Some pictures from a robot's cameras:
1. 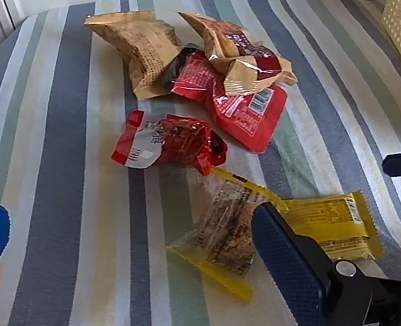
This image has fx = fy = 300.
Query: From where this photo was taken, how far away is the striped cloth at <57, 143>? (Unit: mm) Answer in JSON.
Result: {"result_mm": 205}
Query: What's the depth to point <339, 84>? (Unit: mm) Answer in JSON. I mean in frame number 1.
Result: {"result_mm": 274}
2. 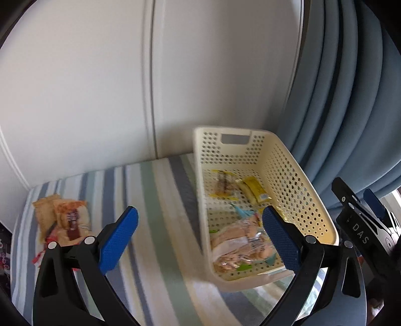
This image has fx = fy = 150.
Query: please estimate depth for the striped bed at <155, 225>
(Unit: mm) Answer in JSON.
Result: {"result_mm": 248}
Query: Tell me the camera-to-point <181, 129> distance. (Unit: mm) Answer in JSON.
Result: {"result_mm": 367}
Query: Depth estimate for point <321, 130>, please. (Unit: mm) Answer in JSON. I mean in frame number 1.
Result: {"result_mm": 240}
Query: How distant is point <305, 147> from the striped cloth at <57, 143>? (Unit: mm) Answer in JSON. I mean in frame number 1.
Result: {"result_mm": 189}
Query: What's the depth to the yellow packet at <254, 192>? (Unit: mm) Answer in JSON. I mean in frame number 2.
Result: {"result_mm": 306}
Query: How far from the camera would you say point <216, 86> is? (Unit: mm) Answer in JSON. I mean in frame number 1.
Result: {"result_mm": 219}
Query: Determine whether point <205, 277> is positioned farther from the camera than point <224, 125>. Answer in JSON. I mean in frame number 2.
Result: {"result": false}
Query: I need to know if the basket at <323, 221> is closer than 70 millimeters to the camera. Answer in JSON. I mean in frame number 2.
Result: {"result": false}
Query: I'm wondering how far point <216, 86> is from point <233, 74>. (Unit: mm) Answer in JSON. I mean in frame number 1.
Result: {"result_mm": 16}
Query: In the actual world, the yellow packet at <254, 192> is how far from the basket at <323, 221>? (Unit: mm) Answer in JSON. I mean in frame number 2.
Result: {"result_mm": 160}
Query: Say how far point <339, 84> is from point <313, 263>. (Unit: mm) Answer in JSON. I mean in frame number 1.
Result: {"result_mm": 244}
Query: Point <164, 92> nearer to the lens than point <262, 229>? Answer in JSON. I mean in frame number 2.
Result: {"result": false}
